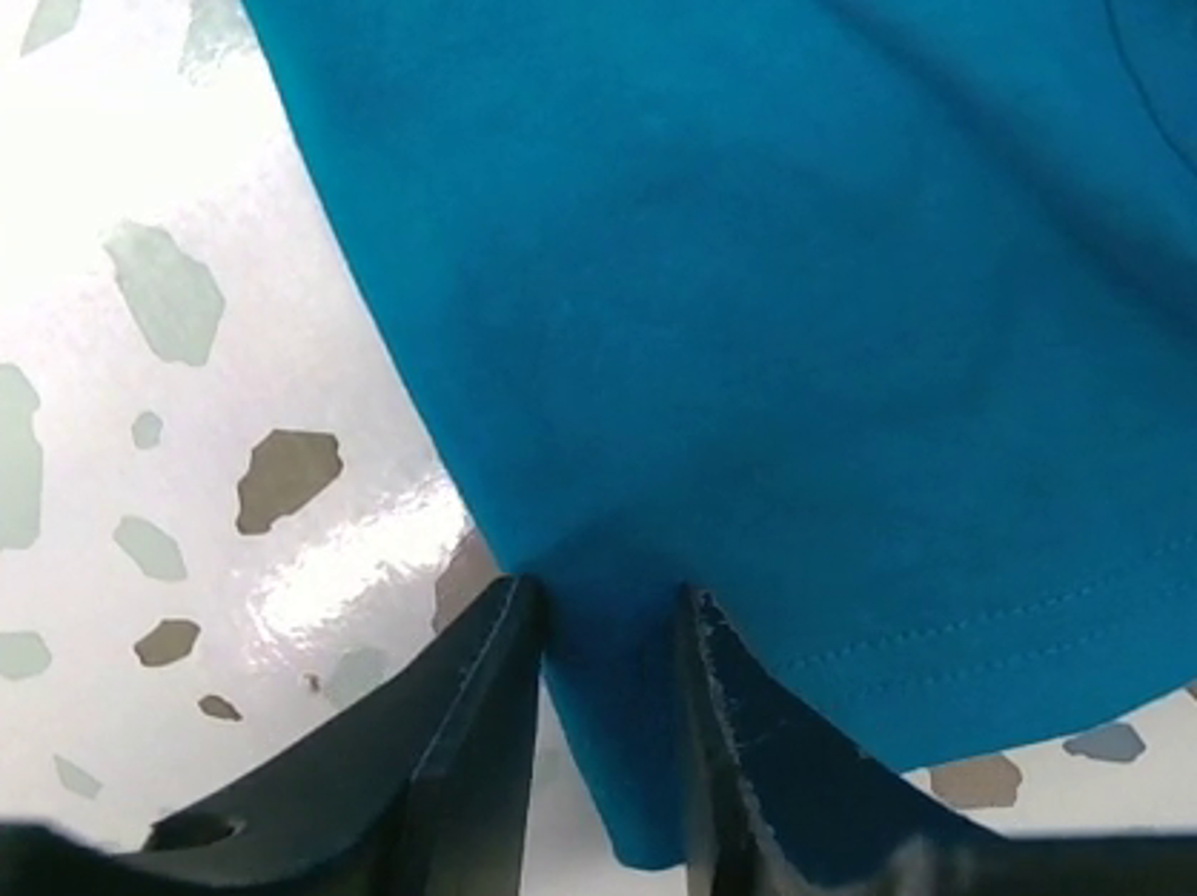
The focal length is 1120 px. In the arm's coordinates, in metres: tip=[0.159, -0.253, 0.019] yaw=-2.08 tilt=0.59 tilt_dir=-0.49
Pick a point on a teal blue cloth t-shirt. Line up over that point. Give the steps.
Teal blue cloth t-shirt: at (943, 190)
Where the gripper would land: (606, 587)
Error right in the picture ~ 0.043 m
Error up in the picture ~ 0.054 m
Picture right, in the arm's axes = (cos(yaw), sin(yaw)) = (cos(-2.08), sin(-2.08)) = (-0.487, -0.873)
Picture up, in the arm's axes = (-sin(yaw), cos(yaw)) = (0.873, -0.487)
Move = error right * picture right + error up * picture up = 0.043 * (-0.487, -0.873) + 0.054 * (0.873, -0.487) = (0.026, -0.064) m
New position = tip + move = (0.159, -0.253) + (0.026, -0.064) = (0.185, -0.317) m
Length of the move = sqrt(0.026**2 + (-0.064)**2) = 0.069 m
Lined up before the move (within 0.02 m)? 0.069 >= 0.02, so no
